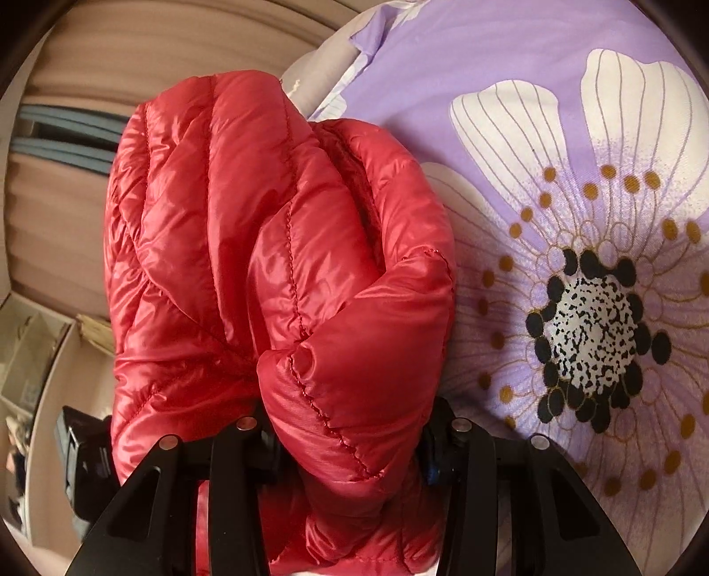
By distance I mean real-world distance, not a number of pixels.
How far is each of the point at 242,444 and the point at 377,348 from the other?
0.155 feet

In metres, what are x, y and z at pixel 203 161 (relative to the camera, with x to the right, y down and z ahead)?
(-0.073, -0.068, 0.102)

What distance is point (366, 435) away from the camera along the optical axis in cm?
6.0

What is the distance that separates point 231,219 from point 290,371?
0.229ft

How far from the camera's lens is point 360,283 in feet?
0.272

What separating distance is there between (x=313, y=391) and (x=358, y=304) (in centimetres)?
2.5

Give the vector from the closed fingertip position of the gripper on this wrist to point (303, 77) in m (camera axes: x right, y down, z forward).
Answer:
(-0.090, -0.423, 0.207)

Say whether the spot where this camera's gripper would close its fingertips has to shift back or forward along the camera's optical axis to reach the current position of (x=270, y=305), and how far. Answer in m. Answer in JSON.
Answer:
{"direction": "back", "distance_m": 0.035}

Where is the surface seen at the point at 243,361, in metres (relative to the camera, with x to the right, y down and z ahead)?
(-0.046, 0.024, 0.102)

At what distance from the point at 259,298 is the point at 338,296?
0.111 ft

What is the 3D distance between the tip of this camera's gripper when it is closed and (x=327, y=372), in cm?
7.4

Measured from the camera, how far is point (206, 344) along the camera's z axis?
96 millimetres

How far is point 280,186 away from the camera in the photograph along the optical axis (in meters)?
0.098

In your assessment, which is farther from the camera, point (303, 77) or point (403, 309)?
point (303, 77)

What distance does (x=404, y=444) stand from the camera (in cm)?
6.4

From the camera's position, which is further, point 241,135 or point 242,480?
point 241,135

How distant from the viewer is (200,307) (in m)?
0.097

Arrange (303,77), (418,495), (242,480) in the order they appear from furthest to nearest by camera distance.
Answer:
(303,77) → (418,495) → (242,480)

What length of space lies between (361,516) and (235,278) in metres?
0.095

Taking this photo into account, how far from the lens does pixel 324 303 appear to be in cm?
8.5

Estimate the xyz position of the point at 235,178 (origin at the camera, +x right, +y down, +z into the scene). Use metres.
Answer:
(-0.049, -0.051, 0.095)

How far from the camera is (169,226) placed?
9.6 centimetres

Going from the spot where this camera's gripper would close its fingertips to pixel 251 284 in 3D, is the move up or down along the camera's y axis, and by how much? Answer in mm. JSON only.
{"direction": "up", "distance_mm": 44}

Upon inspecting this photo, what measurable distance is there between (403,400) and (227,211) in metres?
0.093

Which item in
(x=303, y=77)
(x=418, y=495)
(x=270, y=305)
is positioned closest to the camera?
(x=418, y=495)

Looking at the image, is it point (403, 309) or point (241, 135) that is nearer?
point (403, 309)

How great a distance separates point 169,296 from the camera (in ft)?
0.308
